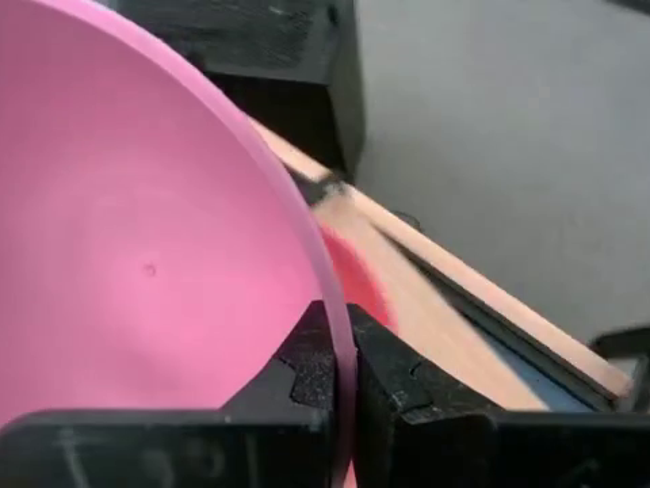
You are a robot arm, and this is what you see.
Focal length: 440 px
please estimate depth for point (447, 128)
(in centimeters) The camera is 145 centimetres from point (447, 128).
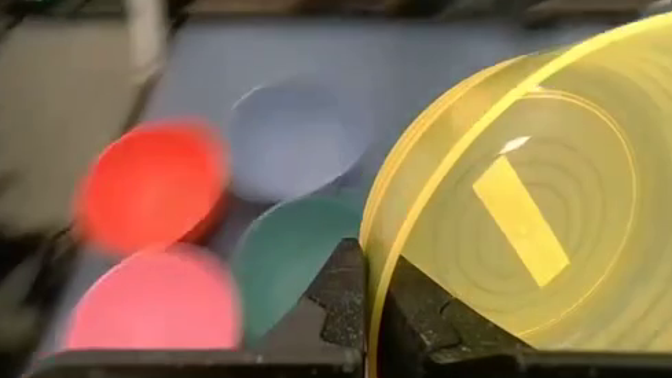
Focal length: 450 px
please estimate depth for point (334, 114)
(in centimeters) The camera is 56 centimetres from point (334, 114).
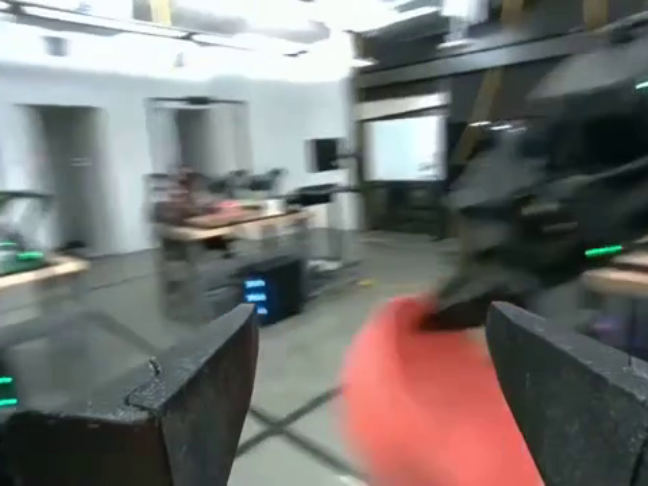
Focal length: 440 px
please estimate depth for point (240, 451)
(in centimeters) The camera is 222 centimetres from point (240, 451).
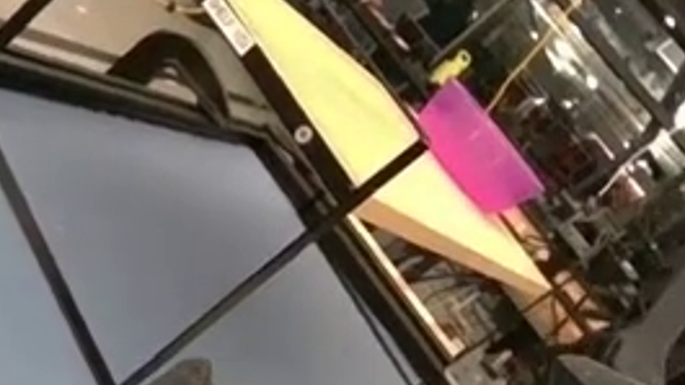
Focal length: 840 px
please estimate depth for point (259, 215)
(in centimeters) The camera is 75 centimetres from point (259, 215).
